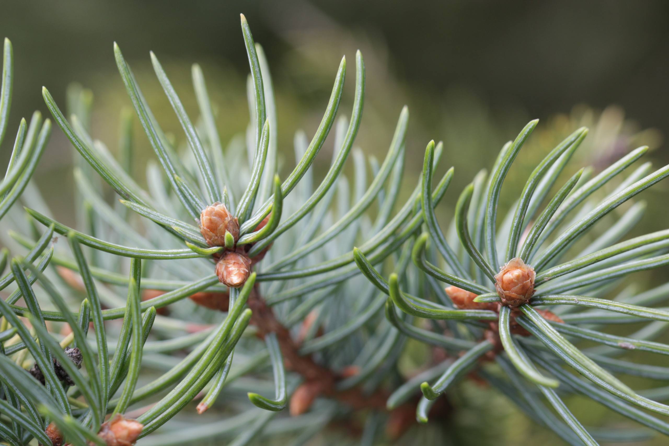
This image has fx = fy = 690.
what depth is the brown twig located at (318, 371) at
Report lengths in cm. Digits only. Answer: 10
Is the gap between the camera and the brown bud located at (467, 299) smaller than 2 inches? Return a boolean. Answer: false
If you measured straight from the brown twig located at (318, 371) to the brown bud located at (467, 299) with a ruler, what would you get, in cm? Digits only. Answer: 3
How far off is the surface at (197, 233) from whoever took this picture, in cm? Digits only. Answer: 8
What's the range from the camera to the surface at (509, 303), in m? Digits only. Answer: 0.07
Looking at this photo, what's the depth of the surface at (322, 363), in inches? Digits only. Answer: 4
